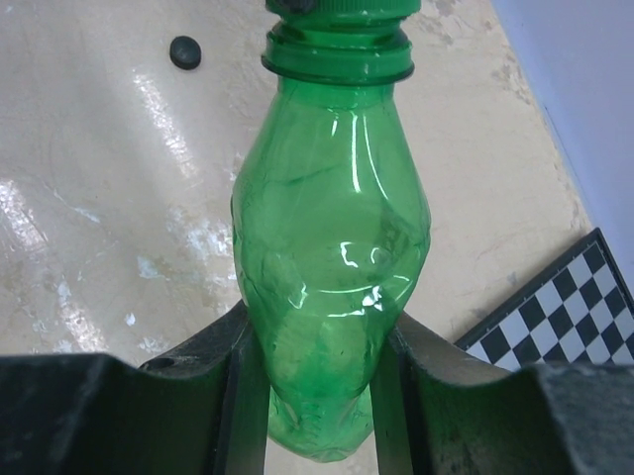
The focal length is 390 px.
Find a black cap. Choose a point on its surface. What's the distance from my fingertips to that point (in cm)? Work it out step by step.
Where the fingertips would meet: at (321, 290), depth ≈ 14.9 cm
Black cap: at (184, 48), depth ≈ 37.8 cm
Forward = object depth − fingertip depth = 37.8 − 14.9 = 22.9 cm
Right of the fingertips ≈ -13.6 cm
Down from the fingertips ≈ -20.9 cm
Total distance = √(forward² + right² + down²) = √(22.9² + (-13.6)² + (-20.9)²) = 33.9 cm
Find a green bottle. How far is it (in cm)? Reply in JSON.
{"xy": [332, 257], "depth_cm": 8.6}
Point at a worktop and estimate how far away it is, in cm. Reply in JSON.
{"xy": [89, 198], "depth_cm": 34.7}
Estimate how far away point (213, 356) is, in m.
0.08
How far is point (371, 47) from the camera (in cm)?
7.3
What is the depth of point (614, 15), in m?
0.47
